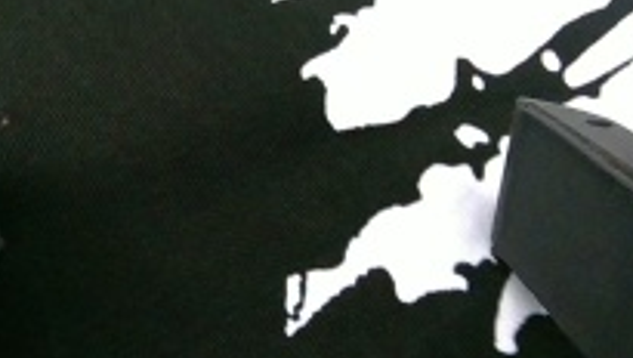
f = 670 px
1. Is the point at <399, 131> in front of the point at <118, 316>, as seen from the camera? True or false?
false
